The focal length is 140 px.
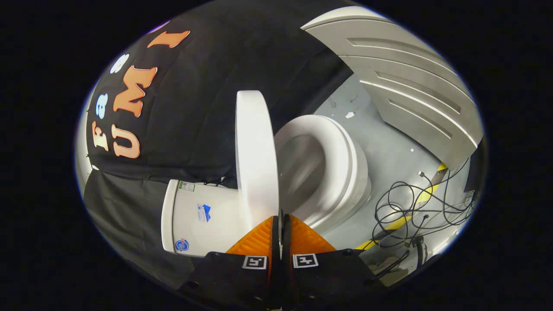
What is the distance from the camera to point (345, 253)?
2.52 inches

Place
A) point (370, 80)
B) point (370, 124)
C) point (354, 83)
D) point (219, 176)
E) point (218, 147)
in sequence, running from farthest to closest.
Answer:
1. point (219, 176)
2. point (218, 147)
3. point (354, 83)
4. point (370, 124)
5. point (370, 80)

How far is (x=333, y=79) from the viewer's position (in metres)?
0.827

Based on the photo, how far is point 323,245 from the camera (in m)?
0.085

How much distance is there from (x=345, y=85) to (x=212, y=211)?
1129 mm

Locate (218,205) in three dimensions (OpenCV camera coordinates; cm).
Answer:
(-24.7, 20.5, 50.4)

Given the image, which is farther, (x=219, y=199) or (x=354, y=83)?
(x=354, y=83)

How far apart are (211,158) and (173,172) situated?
412 mm

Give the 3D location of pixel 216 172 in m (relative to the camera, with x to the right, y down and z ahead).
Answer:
(-0.598, 0.127, 1.230)

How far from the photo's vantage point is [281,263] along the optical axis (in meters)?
0.067

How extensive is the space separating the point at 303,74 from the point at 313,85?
0.418 feet

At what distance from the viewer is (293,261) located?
0.062 meters

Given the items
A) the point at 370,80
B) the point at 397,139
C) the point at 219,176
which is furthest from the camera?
the point at 219,176

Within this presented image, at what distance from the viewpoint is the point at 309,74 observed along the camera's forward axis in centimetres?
76.5

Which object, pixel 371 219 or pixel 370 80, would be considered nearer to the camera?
pixel 370 80

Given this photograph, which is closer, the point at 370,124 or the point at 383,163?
the point at 383,163

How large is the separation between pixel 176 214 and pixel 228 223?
0.674 feet

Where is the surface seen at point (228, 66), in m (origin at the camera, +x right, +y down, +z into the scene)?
(-0.288, -0.605, 0.574)

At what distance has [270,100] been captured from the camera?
2.803ft

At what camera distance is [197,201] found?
0.476 metres

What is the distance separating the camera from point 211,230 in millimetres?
402

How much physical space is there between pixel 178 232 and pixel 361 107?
3.464ft

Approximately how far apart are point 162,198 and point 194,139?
0.638 m
